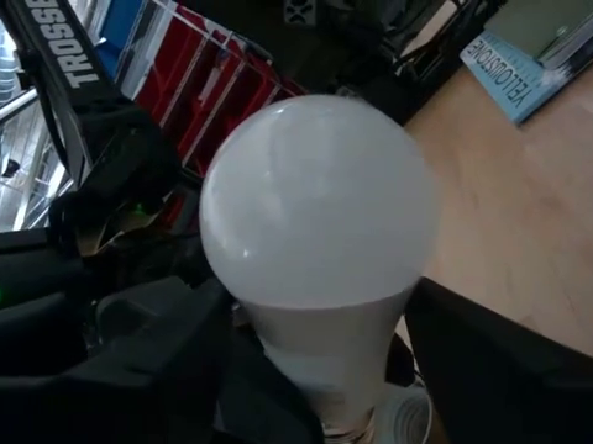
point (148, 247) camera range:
20.5 centimeters.
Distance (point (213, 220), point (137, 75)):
340.2 centimeters.
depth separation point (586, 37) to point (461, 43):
14.7 centimeters.
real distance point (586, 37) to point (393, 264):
28.4 centimeters.
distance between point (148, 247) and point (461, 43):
37.7 centimeters.
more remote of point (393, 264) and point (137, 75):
Point (137, 75).
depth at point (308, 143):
8.2 centimeters.
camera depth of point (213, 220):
8.5 centimeters.
